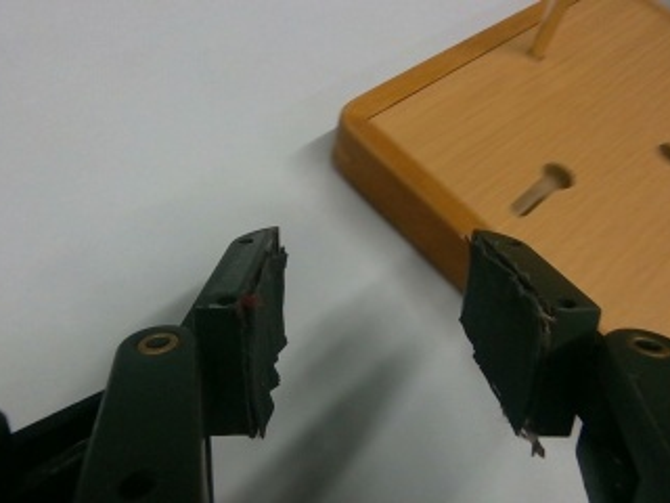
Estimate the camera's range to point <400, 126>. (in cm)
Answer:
Roughly 13.8 cm.
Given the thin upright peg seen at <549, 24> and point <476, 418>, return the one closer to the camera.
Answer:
Point <476, 418>.
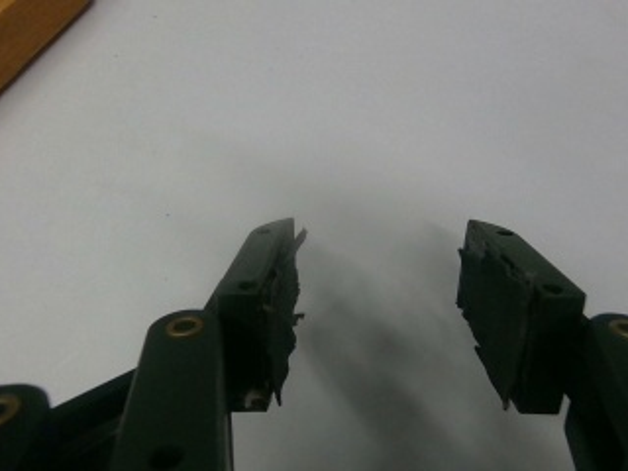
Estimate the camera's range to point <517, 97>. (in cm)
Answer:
Roughly 15.6 cm.
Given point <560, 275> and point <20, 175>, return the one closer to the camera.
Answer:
Point <560, 275>.
